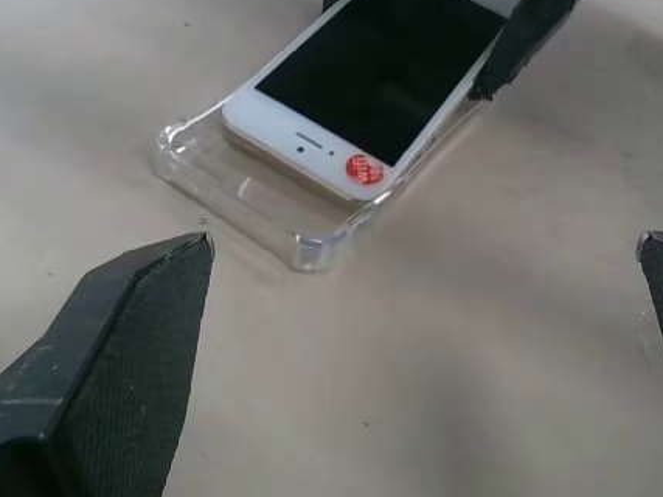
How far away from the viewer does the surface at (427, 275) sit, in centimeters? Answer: 15.5 cm
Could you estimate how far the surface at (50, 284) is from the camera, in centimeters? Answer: 13.1 cm
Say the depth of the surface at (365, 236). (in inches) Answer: 6.3 in
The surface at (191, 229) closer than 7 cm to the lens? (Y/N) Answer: N
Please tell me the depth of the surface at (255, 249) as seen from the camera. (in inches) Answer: 5.9 in
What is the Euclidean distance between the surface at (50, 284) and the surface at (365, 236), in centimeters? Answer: 7.4 cm
